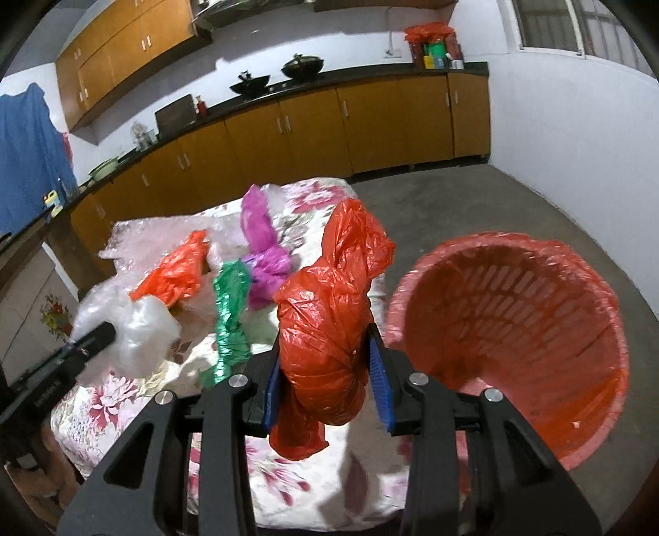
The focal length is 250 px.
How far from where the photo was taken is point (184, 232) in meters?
0.330

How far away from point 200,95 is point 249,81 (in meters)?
0.653

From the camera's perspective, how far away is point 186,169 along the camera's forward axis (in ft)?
5.013

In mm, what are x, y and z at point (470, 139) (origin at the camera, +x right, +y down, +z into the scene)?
(1080, -974, 1531)

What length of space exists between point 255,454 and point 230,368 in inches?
3.20

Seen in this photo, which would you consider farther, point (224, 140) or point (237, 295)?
point (224, 140)

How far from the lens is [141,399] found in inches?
7.70

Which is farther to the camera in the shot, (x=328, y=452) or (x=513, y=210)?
(x=513, y=210)

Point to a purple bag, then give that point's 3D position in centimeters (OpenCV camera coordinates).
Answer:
(264,246), at (-7.6, -2.5, 29.6)

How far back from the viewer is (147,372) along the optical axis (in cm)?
15.5

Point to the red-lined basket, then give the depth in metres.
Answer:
(535, 313), 0.266 metres

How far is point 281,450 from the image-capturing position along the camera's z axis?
89mm

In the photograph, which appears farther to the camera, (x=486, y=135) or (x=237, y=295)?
(x=486, y=135)

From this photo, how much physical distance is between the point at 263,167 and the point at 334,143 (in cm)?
50.4

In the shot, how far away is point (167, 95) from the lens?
1541 millimetres

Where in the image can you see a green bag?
[231,304]

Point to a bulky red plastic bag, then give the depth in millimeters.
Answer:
(333, 304), 98 millimeters

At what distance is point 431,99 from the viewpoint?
1352mm

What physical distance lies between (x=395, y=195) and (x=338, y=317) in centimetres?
154.2

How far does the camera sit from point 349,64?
1600mm

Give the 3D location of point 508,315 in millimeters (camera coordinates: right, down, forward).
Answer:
(269, 71, 306)
